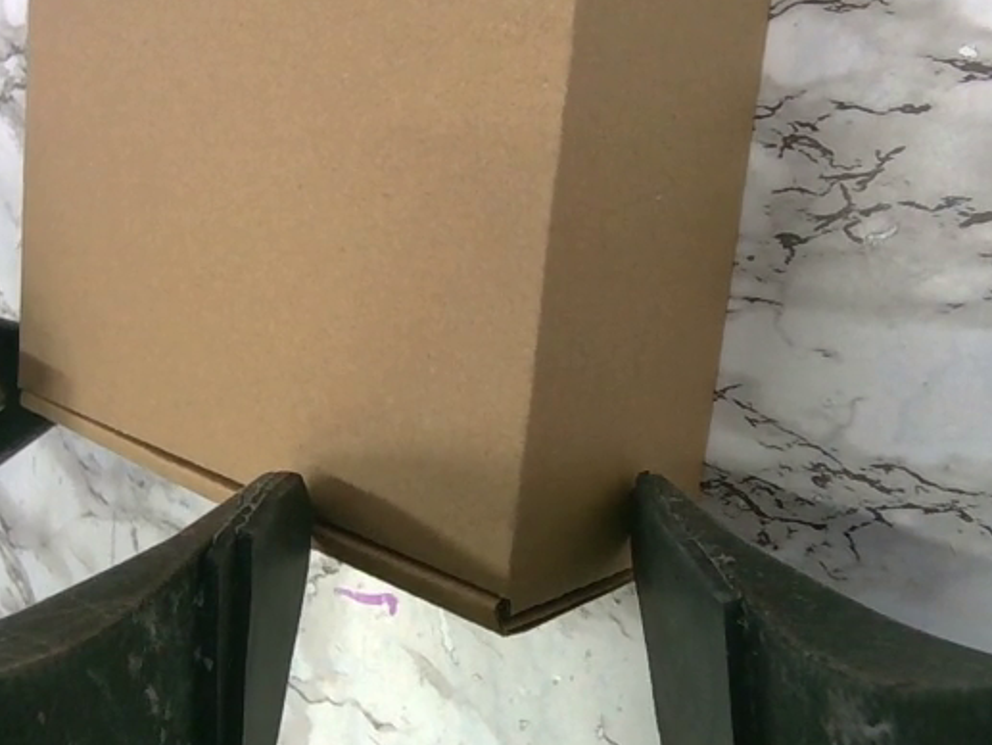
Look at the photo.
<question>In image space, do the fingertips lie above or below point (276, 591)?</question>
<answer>above</answer>
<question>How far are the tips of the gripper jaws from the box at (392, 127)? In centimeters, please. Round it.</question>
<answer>6</answer>
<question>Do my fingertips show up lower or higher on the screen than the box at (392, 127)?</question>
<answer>lower</answer>
